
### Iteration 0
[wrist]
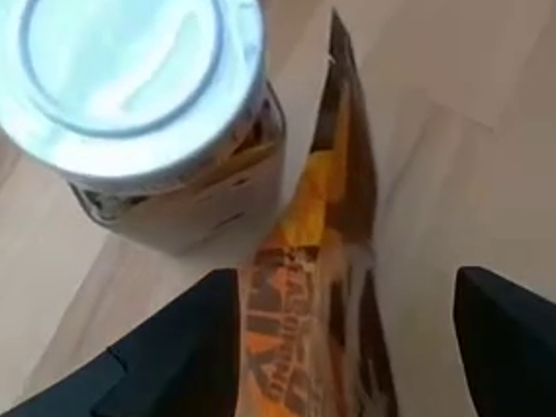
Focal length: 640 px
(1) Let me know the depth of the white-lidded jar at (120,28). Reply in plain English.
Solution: The white-lidded jar at (120,28) is at a depth of 9.4 centimeters.

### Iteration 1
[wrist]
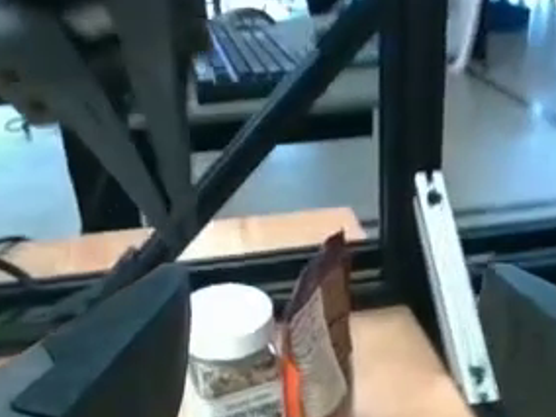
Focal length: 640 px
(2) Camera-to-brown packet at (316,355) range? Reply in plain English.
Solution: The distance from the camera to the brown packet at (316,355) is 29.6 centimeters.
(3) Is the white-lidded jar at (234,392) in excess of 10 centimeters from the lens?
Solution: Yes.
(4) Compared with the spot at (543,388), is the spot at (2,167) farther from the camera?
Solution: Yes.

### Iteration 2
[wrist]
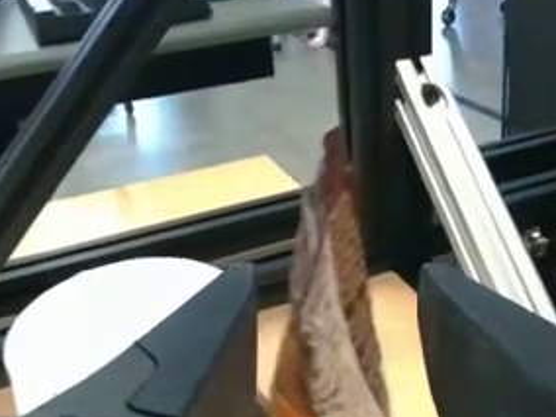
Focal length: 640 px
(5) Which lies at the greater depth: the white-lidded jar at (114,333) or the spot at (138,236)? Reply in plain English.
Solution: Looking at the white-lidded jar at (114,333) and the spot at (138,236), the one further back is the spot at (138,236).
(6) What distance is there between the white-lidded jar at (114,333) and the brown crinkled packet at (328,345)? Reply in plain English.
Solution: The distance of the white-lidded jar at (114,333) from the brown crinkled packet at (328,345) is about 4.1 centimeters.
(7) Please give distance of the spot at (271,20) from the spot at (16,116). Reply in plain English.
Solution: The distance separating the spot at (271,20) and the spot at (16,116) is roughly 24.8 centimeters.
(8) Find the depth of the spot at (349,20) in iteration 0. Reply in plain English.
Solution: Measured from the camera, the spot at (349,20) in iteration 0 is 21.0 centimeters away.
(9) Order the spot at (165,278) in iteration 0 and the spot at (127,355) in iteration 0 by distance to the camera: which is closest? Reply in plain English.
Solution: Weighing the spot at (165,278) in iteration 0 against the spot at (127,355) in iteration 0 for camera distance, the nearer is the spot at (127,355) in iteration 0.

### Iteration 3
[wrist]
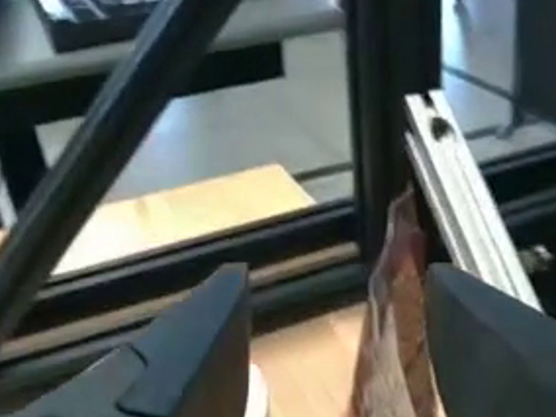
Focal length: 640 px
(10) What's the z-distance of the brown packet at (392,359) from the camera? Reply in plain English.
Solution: Measured from the camera, the brown packet at (392,359) is 13.2 centimeters away.
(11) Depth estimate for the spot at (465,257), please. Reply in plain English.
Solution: Looking through the camera, the spot at (465,257) is about 26.7 centimeters away.
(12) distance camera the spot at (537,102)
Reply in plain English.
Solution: The distance between the lens and the spot at (537,102) is 233.0 centimeters.
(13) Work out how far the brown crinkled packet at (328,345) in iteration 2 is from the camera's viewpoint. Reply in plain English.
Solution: In camera coordinates, the brown crinkled packet at (328,345) in iteration 2 has a depth of 12.7 centimeters.
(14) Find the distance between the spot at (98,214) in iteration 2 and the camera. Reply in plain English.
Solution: The z-distance from the camera to the spot at (98,214) in iteration 2 is 39.4 centimeters.
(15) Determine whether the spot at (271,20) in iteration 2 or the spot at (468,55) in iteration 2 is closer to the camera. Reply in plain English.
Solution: Between the spot at (468,55) in iteration 2 and the spot at (271,20) in iteration 2, the nearer to the camera turns out to be the spot at (271,20) in iteration 2.
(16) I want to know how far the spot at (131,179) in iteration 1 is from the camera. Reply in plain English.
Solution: The spot at (131,179) in iteration 1 appears at a camera distance of 19.3 centimeters.
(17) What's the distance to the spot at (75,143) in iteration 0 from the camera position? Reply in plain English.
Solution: The spot at (75,143) in iteration 0 is at a depth of 9.3 centimeters.
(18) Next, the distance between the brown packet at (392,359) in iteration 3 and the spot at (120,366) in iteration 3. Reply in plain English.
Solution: From the brown packet at (392,359) in iteration 3 to the spot at (120,366) in iteration 3 it is 7.6 centimeters.
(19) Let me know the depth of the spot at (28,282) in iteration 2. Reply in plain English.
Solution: The spot at (28,282) in iteration 2 has a depth from the camera of 29.7 centimeters.
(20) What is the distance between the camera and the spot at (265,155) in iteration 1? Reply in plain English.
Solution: The depth of the spot at (265,155) in iteration 1 is 42.2 centimeters.
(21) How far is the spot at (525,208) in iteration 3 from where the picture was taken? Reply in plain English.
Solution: The scene depth at the spot at (525,208) in iteration 3 is 34.6 centimeters.
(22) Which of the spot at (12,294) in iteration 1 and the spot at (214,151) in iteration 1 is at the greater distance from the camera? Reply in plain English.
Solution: As for the spot at (12,294) in iteration 1 and the spot at (214,151) in iteration 1, the farther away is the spot at (214,151) in iteration 1.
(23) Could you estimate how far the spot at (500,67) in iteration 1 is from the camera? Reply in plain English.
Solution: The distance between the lens and the spot at (500,67) in iteration 1 is 383.7 centimeters.
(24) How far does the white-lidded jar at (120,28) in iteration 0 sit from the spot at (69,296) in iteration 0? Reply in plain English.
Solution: distance from the spot at (69,296) in iteration 0 to the white-lidded jar at (120,28) in iteration 0 is roughly 12.0 centimeters
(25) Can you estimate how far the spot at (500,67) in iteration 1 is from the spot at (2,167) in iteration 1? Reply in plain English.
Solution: Measured point to point, the spot at (2,167) in iteration 1 and the spot at (500,67) in iteration 1 are 287.7 centimeters apart.
